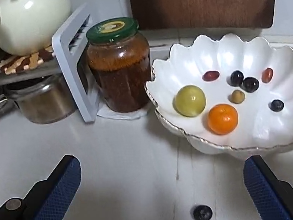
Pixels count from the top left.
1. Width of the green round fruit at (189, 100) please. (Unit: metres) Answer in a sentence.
A gripper closing on the green round fruit at (189, 100) needs an opening of about 0.049 metres.
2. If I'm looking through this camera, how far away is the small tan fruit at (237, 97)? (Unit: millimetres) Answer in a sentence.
The small tan fruit at (237, 97) lies at roughly 358 millimetres from the camera.
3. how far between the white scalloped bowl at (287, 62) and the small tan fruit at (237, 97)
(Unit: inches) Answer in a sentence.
Between the white scalloped bowl at (287, 62) and the small tan fruit at (237, 97), the distance is 5.0 inches.
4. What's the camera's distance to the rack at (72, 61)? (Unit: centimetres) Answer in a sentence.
The range from the camera to the rack at (72, 61) is 31.1 centimetres.
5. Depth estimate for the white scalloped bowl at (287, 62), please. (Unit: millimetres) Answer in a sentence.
Along the camera's viewing axis, the white scalloped bowl at (287, 62) is 376 millimetres out.
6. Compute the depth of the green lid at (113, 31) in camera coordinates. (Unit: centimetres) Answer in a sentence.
The green lid at (113, 31) appears at a camera distance of 31.8 centimetres.
